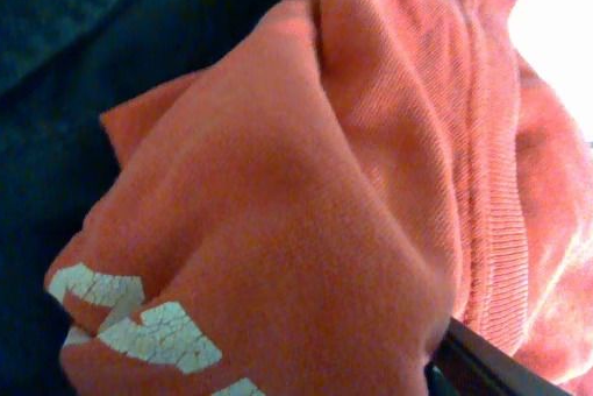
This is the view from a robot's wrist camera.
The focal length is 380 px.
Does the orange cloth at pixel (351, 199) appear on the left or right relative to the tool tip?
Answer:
Right, that's it.
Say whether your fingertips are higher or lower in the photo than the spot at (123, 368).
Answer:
The fingertips are higher in the photo.
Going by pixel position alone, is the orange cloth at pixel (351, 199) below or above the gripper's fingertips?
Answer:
The orange cloth at pixel (351, 199) appears above the gripper's fingertips in the 2D image.
